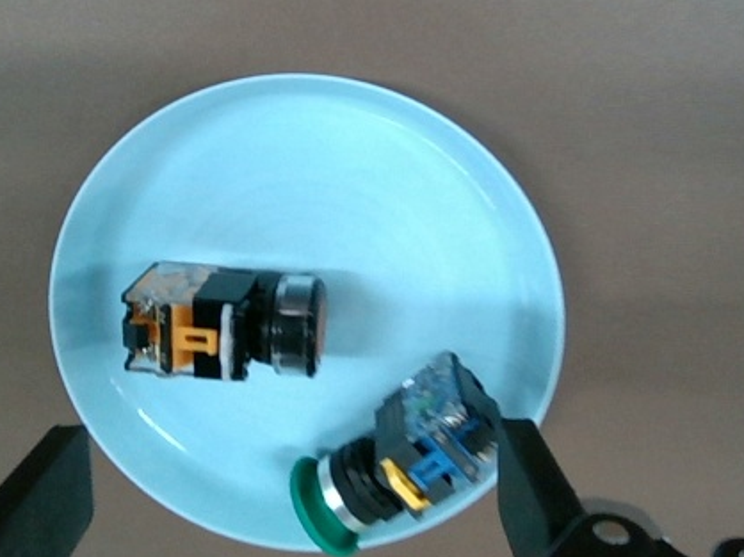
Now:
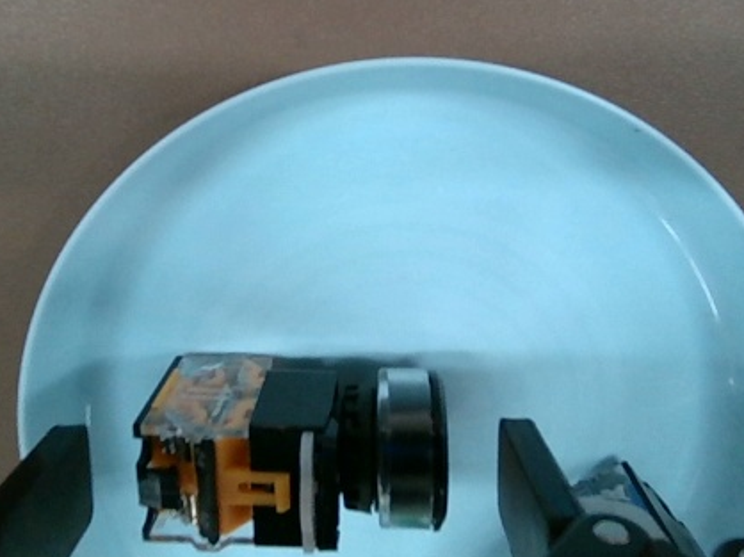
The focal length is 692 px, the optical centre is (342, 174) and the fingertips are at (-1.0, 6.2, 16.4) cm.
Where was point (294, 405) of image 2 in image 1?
[223, 290]
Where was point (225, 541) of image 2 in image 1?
[175, 373]
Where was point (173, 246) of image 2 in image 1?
[155, 189]
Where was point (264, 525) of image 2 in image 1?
[200, 364]
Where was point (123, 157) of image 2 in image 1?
[124, 128]
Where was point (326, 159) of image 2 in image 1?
[259, 135]
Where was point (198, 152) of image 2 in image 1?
[171, 128]
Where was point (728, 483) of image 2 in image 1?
[520, 371]
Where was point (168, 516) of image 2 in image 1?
[141, 356]
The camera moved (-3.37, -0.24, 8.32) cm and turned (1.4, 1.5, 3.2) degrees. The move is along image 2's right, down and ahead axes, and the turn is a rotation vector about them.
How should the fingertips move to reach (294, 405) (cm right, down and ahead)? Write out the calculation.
Same point in image 1: (223, 290)
Lens distortion: small
Without the rotation = (223, 290) rotated by (-1.4, -1.5, -3.2) degrees = (211, 315)
Disparity in y = 315 - 405 = -90 px
Pixels from centre = 315 - 174 = 141 px
Depth = (focal length * move down - pixels from centre * move ahead) / disparity = (692 * (-0.24) - 141 * 8.32) / (-90) = (-166.08 - 1173.12) / (-90) = -1339.2 / (-90) = 14.9 cm
Right of the camera = (x - centre x) * depth / focal length = (294 - 342) * 14.9 / 692 = -1.0 cm
Down from the camera = (y - centre y) * depth / focal length = (405 - 174) * 14.9 / 692 = 5.0 cm
From the fingertips = (right, down, depth) - fingertips = (-1.0, 5.0, 14.9) - (-1.0, 6.2, 16.4) = (0.0, -1.2, -1.5) cm
Between the fingers? maybe
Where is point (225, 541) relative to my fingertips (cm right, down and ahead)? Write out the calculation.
Same point in image 1: (175, 373)
Lens distortion: small
Without the rotation = (175, 373) rotated by (-1.4, -1.5, -3.2) degrees = (166, 402)
Disparity in y = 402 - 541 = -139 px
Pixels from centre = 402 - 174 = 228 px
Depth = (focal length * move down - pixels from centre * move ahead) / disparity = (692 * (-0.24) - 228 * 8.32) / (-139) = (-166.08 - 1896.96) / (-139) = -2063.04 / (-139) = 14.8 cm
Right of the camera = (x - centre x) * depth / focal length = (225 - 342) * 14.8 / 692 = -2.5 cm
Down from the camera = (y - centre y) * depth / focal length = (541 - 174) * 14.8 / 692 = 7.8 cm
From the fingertips = (right, down, depth) - fingertips = (-2.5, 7.8, 14.8) - (-1.0, 6.2, 16.4) = (-1.5, 1.6, -1.6) cm
Between the fingers? maybe
